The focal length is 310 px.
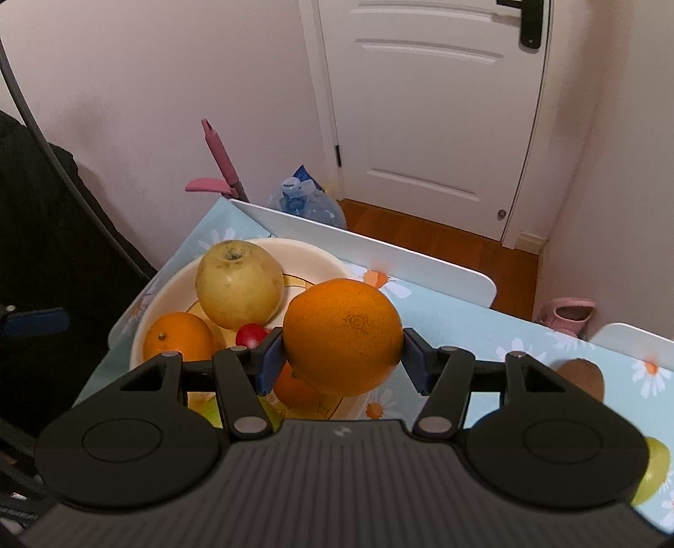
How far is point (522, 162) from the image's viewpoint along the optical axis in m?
0.932

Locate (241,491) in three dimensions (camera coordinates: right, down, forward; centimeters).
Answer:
(-1.6, 3.6, 3.9)

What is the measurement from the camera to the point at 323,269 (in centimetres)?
25.6

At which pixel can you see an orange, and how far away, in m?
[342, 336], 0.118 m

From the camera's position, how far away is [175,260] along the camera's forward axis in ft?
0.871

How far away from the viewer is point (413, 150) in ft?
3.717

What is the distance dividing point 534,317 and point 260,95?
122.5 cm

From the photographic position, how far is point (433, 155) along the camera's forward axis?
1104 millimetres

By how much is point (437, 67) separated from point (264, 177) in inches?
27.55

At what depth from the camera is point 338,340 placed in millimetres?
117

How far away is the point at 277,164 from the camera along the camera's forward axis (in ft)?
3.578

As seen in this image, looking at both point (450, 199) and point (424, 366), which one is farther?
point (450, 199)

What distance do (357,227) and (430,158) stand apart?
1.521 feet

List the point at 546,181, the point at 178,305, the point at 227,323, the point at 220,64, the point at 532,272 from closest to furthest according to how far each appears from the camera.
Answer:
the point at 227,323 < the point at 178,305 < the point at 220,64 < the point at 546,181 < the point at 532,272

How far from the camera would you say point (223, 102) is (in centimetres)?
77.5

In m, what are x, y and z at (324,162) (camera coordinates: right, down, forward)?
(-0.075, -0.466, 1.367)

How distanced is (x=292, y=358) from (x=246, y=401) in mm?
59

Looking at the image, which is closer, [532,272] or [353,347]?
[353,347]
